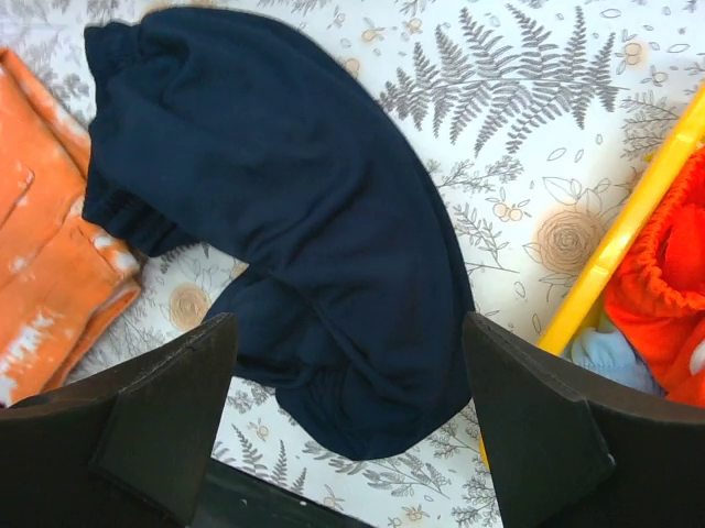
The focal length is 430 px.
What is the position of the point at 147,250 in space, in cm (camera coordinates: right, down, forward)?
(-15.6, -1.4, 32.6)

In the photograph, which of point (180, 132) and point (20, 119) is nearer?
point (180, 132)

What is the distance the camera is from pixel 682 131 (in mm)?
209

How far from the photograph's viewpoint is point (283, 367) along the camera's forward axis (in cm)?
30.7

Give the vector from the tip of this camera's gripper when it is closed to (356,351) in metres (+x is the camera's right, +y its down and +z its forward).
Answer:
(0.003, 0.030, 0.107)

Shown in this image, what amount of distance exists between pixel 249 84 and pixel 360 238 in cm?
13.3

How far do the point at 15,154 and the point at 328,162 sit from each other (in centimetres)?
28.6

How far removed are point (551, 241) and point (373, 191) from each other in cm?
12.1

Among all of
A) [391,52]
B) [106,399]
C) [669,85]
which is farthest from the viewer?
[391,52]

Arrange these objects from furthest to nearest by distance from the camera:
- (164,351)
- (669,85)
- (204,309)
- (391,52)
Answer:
(204,309) → (391,52) → (669,85) → (164,351)

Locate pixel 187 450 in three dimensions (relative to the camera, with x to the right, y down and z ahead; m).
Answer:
(-0.040, 0.045, 0.105)

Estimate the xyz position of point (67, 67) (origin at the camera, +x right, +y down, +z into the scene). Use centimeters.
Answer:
(-25.8, -18.2, 38.7)

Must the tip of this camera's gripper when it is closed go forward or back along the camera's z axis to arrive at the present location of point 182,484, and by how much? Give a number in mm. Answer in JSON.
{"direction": "back", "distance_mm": 47}

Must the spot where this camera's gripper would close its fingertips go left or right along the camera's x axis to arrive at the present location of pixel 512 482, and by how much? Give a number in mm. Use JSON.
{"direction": "right", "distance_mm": 40}

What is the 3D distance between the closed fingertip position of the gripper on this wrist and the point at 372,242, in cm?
12.2

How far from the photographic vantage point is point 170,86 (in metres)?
0.291

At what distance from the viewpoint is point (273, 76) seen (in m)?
0.288

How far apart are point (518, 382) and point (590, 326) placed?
0.178 metres

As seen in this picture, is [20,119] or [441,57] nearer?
[441,57]

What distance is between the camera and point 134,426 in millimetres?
80

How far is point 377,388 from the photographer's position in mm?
259

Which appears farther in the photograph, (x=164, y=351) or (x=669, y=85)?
(x=669, y=85)

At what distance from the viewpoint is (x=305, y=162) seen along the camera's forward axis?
27.0 cm

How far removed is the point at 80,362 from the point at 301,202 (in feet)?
0.906

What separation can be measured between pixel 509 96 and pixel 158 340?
1.089ft

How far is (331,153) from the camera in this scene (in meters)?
0.273

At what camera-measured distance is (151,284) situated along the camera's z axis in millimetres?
366
